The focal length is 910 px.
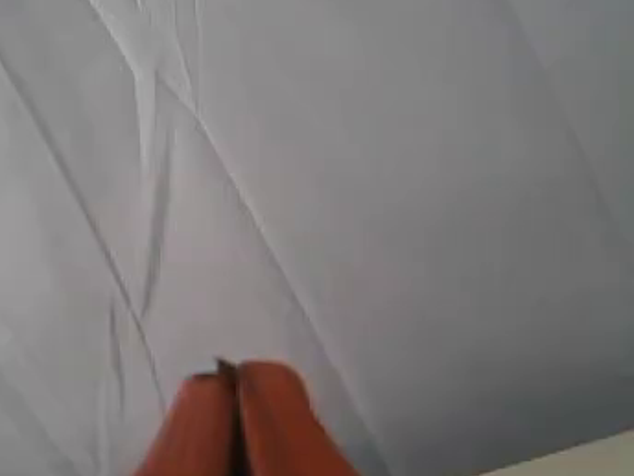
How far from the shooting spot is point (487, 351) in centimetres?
76.1

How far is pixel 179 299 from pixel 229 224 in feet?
0.280

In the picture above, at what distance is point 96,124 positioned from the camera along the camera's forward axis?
0.738 meters

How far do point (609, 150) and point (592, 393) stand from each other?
0.658ft

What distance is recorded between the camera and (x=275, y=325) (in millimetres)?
780

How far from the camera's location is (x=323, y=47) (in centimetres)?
69.3

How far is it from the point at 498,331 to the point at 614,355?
0.292 feet

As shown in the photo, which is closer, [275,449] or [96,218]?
[275,449]

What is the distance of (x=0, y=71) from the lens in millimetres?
732

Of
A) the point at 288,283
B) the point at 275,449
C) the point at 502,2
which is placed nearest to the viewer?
the point at 275,449

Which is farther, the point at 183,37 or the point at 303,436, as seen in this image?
the point at 183,37

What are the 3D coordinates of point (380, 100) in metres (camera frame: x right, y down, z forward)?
(0.049, -0.106, 0.701)

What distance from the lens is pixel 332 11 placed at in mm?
683

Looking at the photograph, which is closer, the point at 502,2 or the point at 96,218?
the point at 502,2

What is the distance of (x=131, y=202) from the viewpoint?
758 mm

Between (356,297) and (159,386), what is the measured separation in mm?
200

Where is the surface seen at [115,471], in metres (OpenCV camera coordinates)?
(-0.189, 0.218, 0.849)

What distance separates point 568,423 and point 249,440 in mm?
718

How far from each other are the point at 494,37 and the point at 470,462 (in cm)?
35.6

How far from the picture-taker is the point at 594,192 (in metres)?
0.706

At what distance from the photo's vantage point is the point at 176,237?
2.507ft

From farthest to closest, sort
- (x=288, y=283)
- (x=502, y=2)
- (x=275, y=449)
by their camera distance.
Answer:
(x=288, y=283), (x=502, y=2), (x=275, y=449)

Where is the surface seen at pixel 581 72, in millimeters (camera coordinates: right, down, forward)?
(190, -120, 677)
